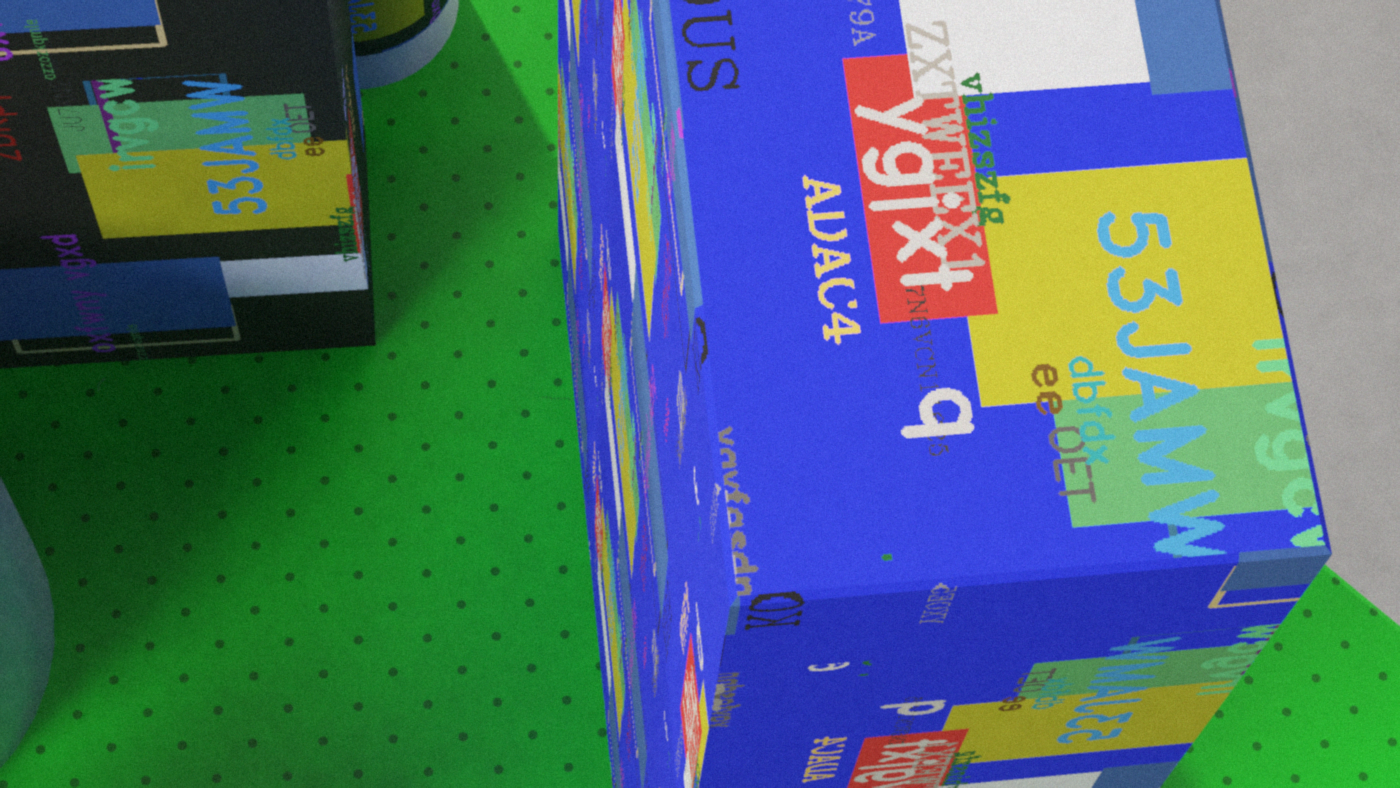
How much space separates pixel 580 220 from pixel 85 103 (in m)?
0.092

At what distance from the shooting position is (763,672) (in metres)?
0.305

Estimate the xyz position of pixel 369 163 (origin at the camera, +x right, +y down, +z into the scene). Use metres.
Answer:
(-0.074, -0.052, 0.642)

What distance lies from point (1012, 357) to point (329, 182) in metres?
0.280

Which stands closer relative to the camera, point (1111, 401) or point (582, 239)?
point (1111, 401)

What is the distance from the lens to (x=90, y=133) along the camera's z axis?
20.69 inches

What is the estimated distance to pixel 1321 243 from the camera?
160.9 cm

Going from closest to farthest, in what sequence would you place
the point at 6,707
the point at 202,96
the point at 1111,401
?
the point at 1111,401, the point at 202,96, the point at 6,707

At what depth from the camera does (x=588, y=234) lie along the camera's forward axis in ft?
1.651

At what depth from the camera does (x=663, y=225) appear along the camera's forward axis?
0.329 meters

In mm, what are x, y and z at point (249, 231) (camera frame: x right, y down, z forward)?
(-89, -32, 568)

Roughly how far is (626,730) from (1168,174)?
0.232m

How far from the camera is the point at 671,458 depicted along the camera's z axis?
0.347 m

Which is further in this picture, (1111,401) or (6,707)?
(6,707)

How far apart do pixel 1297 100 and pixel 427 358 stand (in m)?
1.107

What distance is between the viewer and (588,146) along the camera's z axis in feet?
1.573

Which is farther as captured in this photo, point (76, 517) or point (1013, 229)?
point (76, 517)

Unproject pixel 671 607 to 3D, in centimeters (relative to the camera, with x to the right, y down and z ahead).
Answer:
(-0.4, 2.7, 36.8)

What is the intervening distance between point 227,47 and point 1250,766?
259 millimetres

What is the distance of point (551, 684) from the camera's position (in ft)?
1.959

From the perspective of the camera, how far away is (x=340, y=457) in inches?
24.20

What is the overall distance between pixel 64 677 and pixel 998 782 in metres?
0.288

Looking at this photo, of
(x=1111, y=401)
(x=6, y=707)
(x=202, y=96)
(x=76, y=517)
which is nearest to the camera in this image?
(x=1111, y=401)
